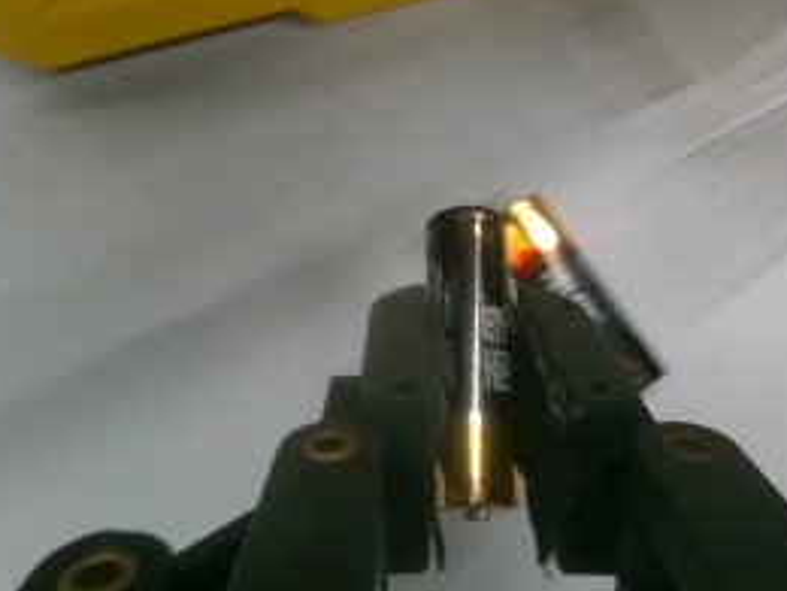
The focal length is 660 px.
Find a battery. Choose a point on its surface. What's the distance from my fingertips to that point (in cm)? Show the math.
Where the fingertips would meet: at (464, 346), depth ≈ 11.4 cm
Battery: at (467, 274), depth ≈ 9.2 cm
Forward = object depth - fingertip depth = 9.2 - 11.4 = -2.2 cm
Right of the fingertips ≈ -0.1 cm
Down from the fingertips ≈ -1.2 cm
Straight-line distance = √(forward² + right² + down²) = √((-2.2)² + (-0.1)² + (-1.2)²) = 2.5 cm
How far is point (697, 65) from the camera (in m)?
0.160
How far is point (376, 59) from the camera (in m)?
0.173
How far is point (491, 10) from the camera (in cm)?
18.9
